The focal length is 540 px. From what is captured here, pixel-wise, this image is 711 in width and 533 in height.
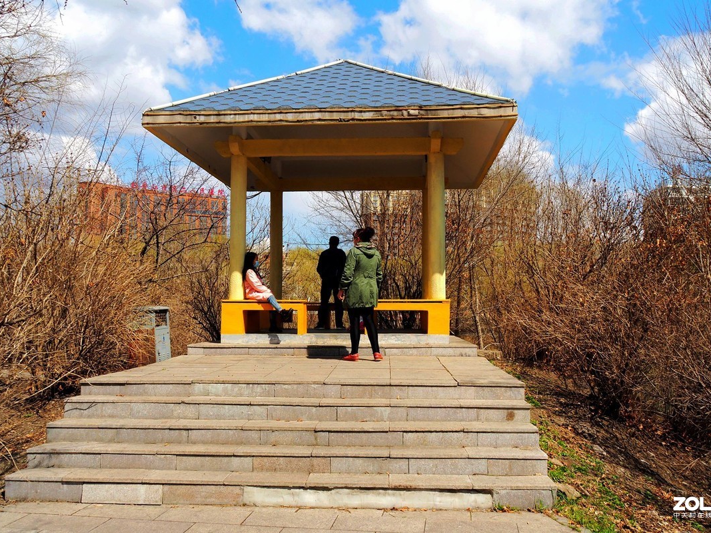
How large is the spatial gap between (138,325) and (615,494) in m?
7.09

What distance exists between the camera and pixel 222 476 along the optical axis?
4.69m

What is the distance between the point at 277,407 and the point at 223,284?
9605mm

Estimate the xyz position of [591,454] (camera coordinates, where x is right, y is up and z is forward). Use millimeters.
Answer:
(2775, -2212, 6236)

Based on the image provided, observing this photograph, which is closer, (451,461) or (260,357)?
(451,461)

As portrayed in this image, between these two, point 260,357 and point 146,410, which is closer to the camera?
point 146,410

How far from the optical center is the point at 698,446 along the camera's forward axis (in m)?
6.81

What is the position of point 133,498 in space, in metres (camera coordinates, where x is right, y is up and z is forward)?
(-1.91, -2.00, 4.67)

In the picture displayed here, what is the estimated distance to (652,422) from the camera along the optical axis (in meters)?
7.65

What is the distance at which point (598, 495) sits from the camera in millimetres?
4995

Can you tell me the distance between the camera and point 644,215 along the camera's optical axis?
387 inches

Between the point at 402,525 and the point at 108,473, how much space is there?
266 cm

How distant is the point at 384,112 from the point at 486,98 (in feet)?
4.81

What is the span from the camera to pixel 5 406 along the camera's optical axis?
5627 millimetres

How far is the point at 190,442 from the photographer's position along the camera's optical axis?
5.13 metres

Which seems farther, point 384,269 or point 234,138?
point 384,269

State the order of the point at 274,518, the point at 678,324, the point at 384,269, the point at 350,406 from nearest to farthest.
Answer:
the point at 274,518 → the point at 350,406 → the point at 678,324 → the point at 384,269

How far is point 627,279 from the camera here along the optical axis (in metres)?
8.12

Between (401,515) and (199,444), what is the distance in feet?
6.65

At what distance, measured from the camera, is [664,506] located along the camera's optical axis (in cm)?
509

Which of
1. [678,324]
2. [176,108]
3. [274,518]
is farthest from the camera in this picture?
[176,108]

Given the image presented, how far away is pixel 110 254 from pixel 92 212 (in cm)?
155

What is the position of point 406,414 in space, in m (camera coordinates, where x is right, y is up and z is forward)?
(0.50, -1.45, 5.23)
